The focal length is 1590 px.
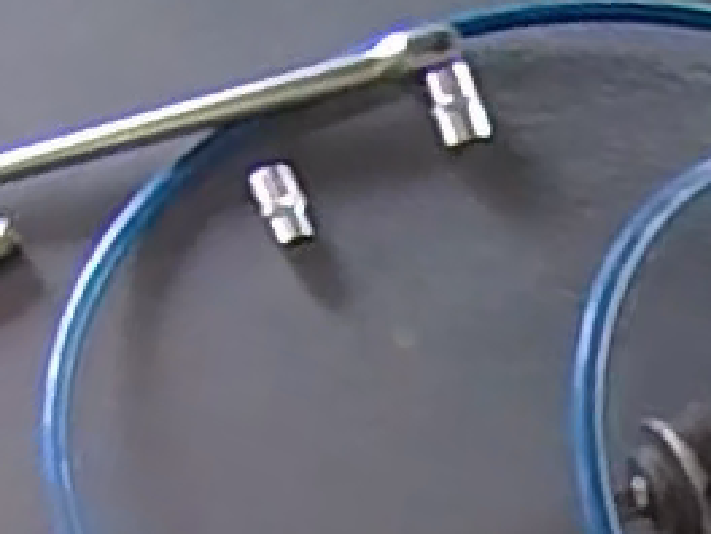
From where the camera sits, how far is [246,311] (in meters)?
0.74

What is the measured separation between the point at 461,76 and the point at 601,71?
3.06 inches

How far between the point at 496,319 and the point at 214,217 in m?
0.14

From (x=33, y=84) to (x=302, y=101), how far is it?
0.470ft

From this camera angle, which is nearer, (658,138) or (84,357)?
(84,357)

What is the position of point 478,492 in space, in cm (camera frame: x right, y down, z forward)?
(5.5, 10.1, 72.1)

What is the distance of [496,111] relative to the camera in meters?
0.79

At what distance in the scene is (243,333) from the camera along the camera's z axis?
731 mm

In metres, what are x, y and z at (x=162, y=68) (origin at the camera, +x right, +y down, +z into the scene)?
(-0.100, -0.103, 0.830)

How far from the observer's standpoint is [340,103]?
2.567 ft

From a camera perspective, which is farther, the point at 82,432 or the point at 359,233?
the point at 359,233

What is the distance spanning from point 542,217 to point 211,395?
184mm

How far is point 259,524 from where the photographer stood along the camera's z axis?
696 mm

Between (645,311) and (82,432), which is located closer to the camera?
(82,432)

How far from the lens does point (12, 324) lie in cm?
73.7

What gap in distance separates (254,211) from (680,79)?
22.8cm

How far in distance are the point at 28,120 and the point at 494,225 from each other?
0.796 feet

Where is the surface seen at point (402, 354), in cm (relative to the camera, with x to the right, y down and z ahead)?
(2.2, 4.0, 74.0)

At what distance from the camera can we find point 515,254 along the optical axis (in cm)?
76.4

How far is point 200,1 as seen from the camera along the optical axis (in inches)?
32.80

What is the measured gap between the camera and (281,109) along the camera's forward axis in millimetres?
780
